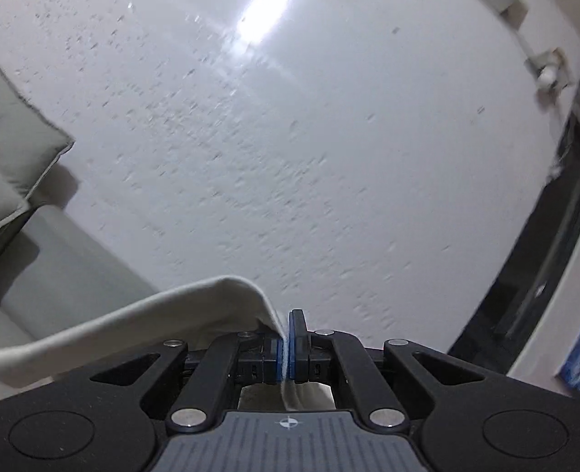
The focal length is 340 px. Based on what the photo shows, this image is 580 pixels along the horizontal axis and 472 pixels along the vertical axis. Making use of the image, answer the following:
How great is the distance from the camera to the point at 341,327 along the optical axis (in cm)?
94.1

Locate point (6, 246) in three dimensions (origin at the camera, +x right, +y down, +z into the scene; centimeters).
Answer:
(-71.6, 2.6, 63.2)

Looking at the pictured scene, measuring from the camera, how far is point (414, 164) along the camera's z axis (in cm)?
95.5

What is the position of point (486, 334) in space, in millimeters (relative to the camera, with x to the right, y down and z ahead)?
(765, 382, 1119)

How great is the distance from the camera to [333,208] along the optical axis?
0.926 metres

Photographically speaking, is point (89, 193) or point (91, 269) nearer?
point (91, 269)

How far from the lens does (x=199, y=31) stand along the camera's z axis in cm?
85.1

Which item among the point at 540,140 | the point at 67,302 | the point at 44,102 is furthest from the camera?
the point at 540,140

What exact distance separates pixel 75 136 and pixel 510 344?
175.5 centimetres

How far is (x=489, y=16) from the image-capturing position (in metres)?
0.987

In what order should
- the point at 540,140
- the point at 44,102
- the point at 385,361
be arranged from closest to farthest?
the point at 385,361 < the point at 44,102 < the point at 540,140

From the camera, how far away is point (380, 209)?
94.5 centimetres

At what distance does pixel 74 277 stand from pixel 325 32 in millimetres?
981

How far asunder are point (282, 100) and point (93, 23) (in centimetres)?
69.7

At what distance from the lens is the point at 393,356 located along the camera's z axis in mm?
89

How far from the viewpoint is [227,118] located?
877 millimetres

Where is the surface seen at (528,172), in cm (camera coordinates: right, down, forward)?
(90.3, -24.0, 103.1)

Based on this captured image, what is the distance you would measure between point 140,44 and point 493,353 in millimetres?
1685

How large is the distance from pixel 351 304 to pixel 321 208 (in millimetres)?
283

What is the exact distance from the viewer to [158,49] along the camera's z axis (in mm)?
838

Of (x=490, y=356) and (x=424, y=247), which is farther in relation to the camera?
(x=490, y=356)

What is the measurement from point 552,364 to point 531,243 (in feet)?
2.045

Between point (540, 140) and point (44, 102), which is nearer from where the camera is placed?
point (44, 102)
